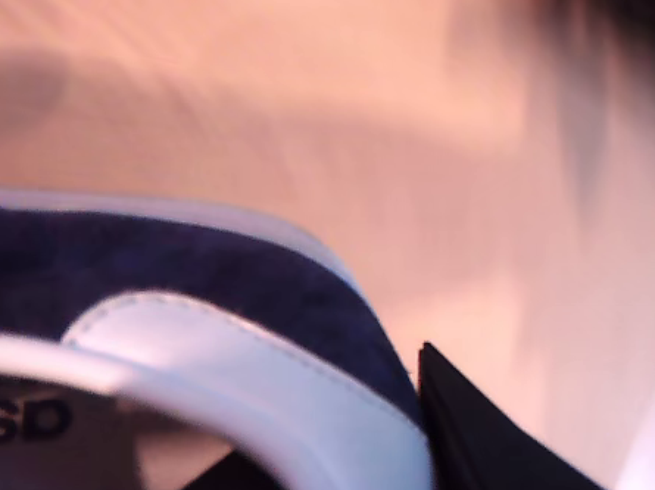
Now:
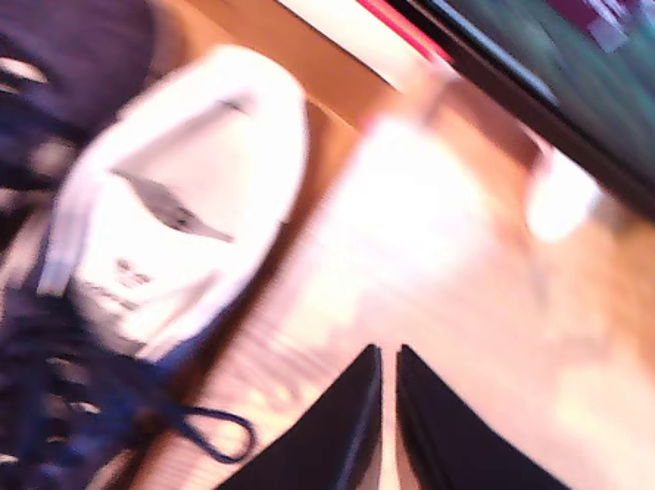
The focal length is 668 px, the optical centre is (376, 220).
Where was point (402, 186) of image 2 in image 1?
out of view
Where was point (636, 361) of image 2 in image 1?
out of view
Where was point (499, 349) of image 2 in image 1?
out of view
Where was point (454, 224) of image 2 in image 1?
out of view
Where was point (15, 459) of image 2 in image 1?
out of view
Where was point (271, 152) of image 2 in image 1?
out of view
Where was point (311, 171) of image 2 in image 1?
out of view
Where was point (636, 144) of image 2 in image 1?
out of view
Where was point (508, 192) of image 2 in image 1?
out of view
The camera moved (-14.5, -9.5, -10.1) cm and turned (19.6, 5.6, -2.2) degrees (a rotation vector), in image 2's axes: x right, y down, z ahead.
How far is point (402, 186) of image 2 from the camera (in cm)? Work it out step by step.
Same point in image 1: out of view, so can't triangulate
Depth ≈ 39.5 cm
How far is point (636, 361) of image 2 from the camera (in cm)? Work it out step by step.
Same point in image 1: out of view, so can't triangulate
Depth ≈ 42.4 cm
